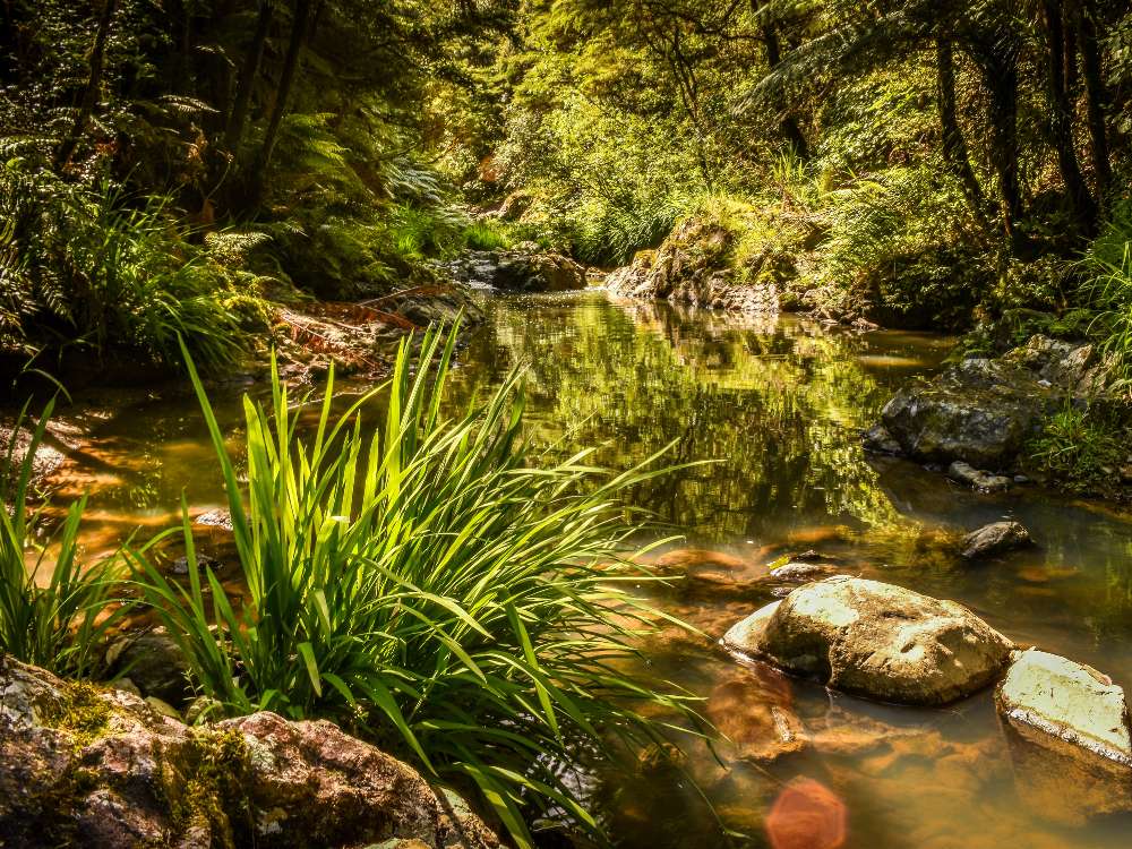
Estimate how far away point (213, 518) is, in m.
3.473
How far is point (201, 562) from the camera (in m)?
2.947
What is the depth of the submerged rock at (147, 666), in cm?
181.8
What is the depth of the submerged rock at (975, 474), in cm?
443.8
